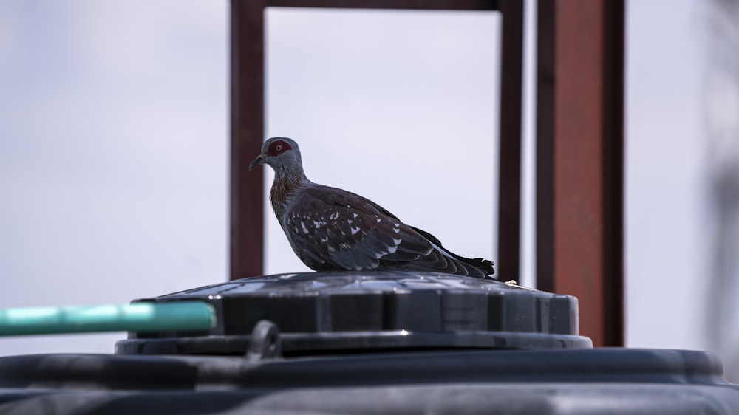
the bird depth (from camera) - 1.5 m
